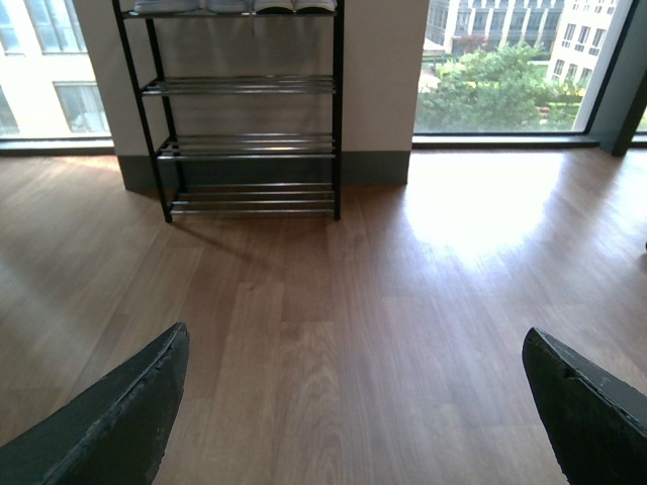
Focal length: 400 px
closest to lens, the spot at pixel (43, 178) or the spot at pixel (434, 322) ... the spot at pixel (434, 322)
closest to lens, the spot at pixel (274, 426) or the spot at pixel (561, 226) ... the spot at pixel (274, 426)
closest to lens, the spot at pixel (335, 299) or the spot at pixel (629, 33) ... the spot at pixel (335, 299)
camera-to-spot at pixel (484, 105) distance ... 1.600 metres
